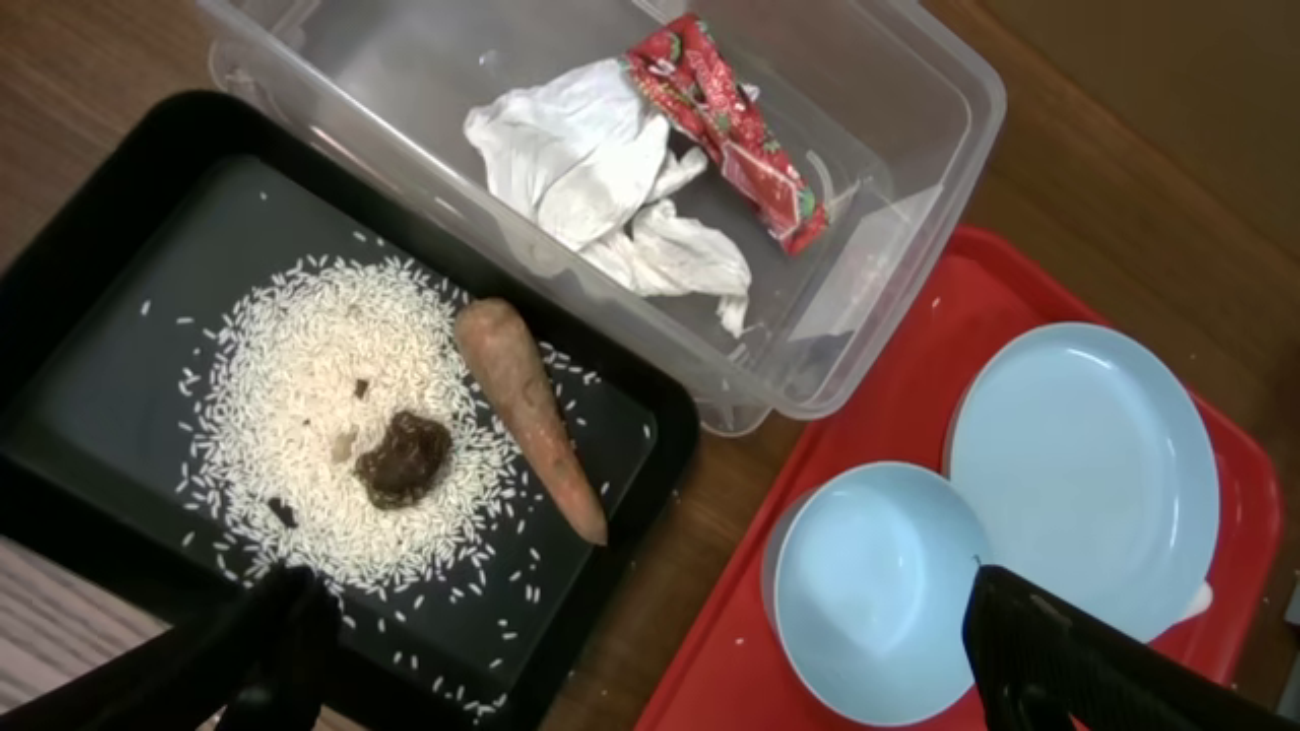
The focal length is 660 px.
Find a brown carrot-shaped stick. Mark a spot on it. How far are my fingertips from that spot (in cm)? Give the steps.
Where the fingertips would meet: at (644, 601), depth ~ 9.5 cm
Brown carrot-shaped stick: at (531, 415), depth ~ 29.7 cm
Ahead = object depth - fingertip depth = 29.7 - 9.5 = 20.2 cm
Right of the fingertips ~ -5.3 cm
Down from the fingertips ~ -1.2 cm
Distance = sqrt(ahead**2 + right**2 + down**2) = sqrt(20.2**2 + (-5.3)**2 + (-1.2)**2) = 20.9 cm
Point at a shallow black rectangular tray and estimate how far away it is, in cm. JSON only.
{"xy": [90, 407], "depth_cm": 28.0}
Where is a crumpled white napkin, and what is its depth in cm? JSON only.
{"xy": [590, 183], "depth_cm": 32.7}
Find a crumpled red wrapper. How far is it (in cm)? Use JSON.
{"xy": [738, 124], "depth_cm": 33.9}
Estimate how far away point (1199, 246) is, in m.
0.44
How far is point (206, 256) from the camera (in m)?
0.30
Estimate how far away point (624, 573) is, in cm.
30.7
